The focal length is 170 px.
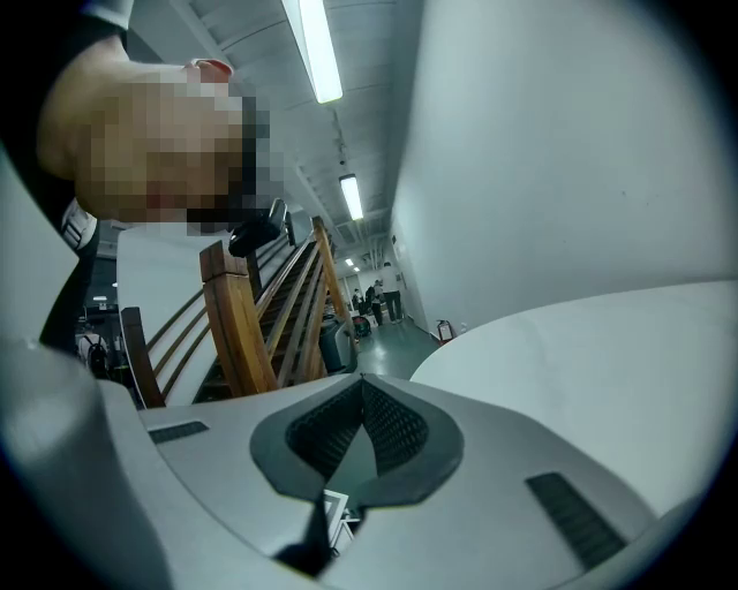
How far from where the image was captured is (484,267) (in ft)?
3.022

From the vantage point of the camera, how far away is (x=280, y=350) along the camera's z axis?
104.9 cm

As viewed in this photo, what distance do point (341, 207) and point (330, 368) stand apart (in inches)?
110.49

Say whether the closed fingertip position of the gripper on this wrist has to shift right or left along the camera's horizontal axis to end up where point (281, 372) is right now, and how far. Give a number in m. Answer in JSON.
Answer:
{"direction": "left", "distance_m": 0.495}

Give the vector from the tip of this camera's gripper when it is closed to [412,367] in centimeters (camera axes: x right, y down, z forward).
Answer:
(52.2, 85.5, 183.9)

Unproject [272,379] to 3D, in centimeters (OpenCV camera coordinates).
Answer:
(-44.3, 41.0, 69.4)

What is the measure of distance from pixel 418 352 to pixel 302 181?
9.119 feet

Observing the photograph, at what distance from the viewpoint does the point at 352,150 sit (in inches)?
70.32

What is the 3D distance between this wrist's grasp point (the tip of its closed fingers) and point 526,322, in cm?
40.5

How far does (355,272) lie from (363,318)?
61.77 inches

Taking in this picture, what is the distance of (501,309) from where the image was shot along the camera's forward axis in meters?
0.849

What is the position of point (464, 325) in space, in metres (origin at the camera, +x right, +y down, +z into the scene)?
(0.832, 0.304, 1.400)

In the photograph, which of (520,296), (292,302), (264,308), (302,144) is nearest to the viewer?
(520,296)

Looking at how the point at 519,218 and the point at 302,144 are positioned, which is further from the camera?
the point at 302,144

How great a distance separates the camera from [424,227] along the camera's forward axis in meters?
1.701

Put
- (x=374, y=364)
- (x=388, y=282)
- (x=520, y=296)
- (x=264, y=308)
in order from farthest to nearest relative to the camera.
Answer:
(x=388, y=282) > (x=374, y=364) > (x=264, y=308) > (x=520, y=296)

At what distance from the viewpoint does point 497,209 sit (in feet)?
2.186

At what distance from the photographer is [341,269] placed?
17.150 feet

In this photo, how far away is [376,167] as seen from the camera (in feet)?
7.278

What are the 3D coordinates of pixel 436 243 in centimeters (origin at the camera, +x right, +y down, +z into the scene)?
(63.3, -44.3, 154.6)

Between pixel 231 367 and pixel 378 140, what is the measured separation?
2484 millimetres

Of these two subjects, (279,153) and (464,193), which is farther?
(279,153)

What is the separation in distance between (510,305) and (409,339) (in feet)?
7.863

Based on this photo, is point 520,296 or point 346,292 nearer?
point 520,296

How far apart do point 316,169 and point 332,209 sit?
1.161 meters

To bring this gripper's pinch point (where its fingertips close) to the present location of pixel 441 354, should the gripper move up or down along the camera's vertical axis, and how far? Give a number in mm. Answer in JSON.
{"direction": "down", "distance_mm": 75}

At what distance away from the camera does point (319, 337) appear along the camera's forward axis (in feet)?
6.339
